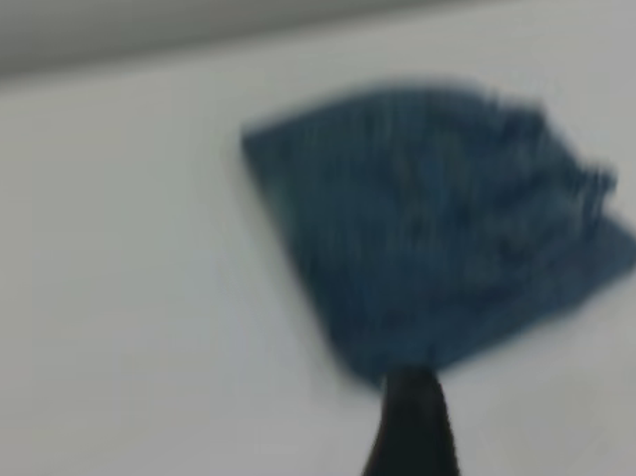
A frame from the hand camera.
How much distance separates the camera from the point at x=413, y=103?
around 70.1 centimeters

Along the viewing direction, how far away is the point at x=254, y=358?
around 57.5 centimeters

What's the as-the-crow-flies distance from the point at x=106, y=457 to the point at x=254, y=358?
around 11.4 centimeters

How much distance separates the camera from the point at x=97, y=179?
around 65.7 centimeters

